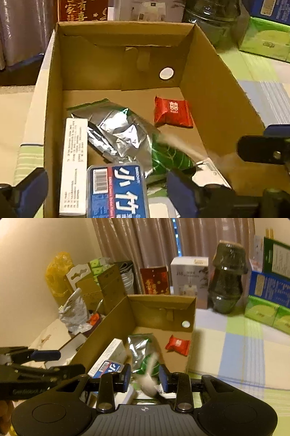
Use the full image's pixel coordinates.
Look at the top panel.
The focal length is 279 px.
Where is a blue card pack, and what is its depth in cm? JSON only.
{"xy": [118, 205], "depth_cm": 23.2}
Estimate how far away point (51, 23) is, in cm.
161.1
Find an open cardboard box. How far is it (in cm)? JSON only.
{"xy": [73, 77], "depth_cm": 44.7}
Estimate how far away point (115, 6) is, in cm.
54.5
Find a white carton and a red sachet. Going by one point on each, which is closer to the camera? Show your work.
White carton: pixel (74, 167), depth ~ 27.5 cm
Red sachet: pixel (172, 112), depth ~ 40.6 cm
Depths: 27.5 < 40.6
Closer to the camera: white carton
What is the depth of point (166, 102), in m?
0.413
